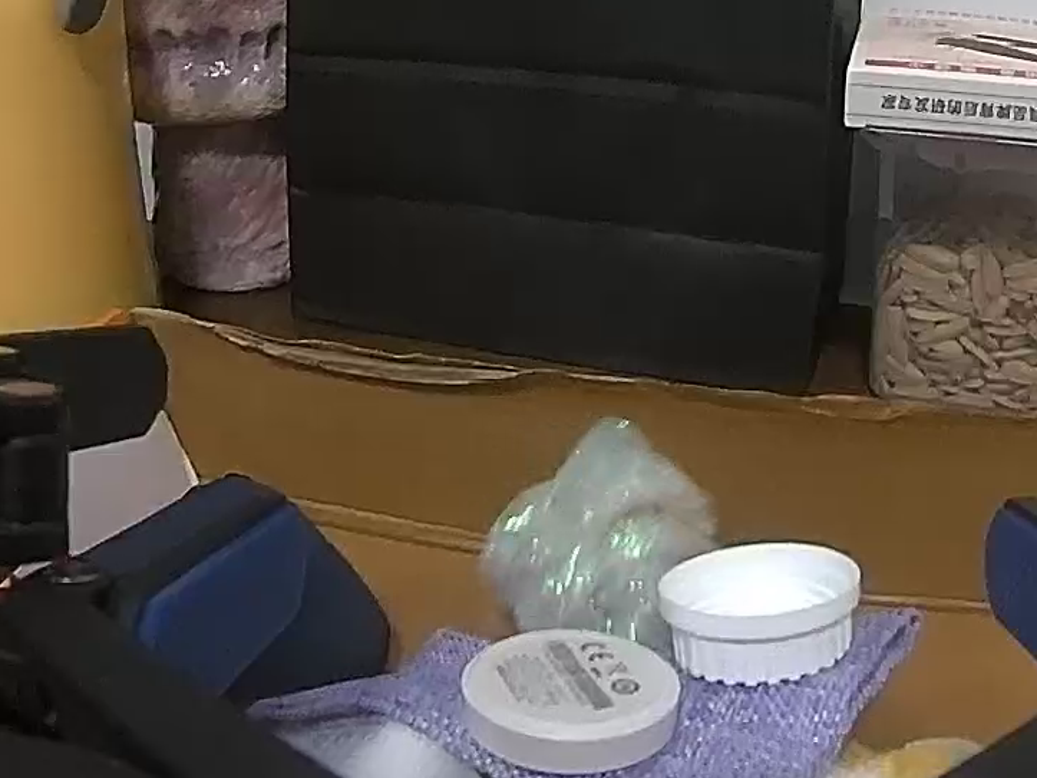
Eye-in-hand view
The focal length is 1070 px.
Reading the scene right to left like a line of text, which comes first, the white lid or the white disc? the white lid
If a crop mistakenly cut the part of the lilac cloth @ <796, 701> out of the photo, which half was kept, right or left? left
From the camera's view, does putting your hand on the left side of the white lid and pushing move the white lid toward the white disc? no
